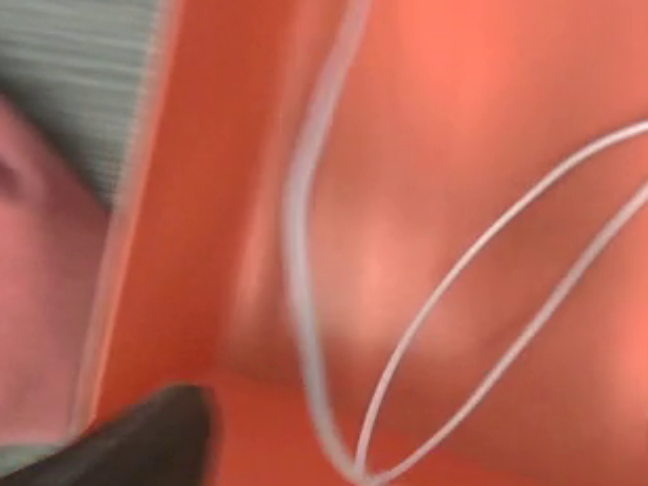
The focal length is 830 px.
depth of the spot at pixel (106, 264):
24.3 cm
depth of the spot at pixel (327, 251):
22.4 cm
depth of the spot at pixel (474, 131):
20.4 cm
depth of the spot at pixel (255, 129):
21.8 cm
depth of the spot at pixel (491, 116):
20.3 cm
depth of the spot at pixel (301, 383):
23.1 cm
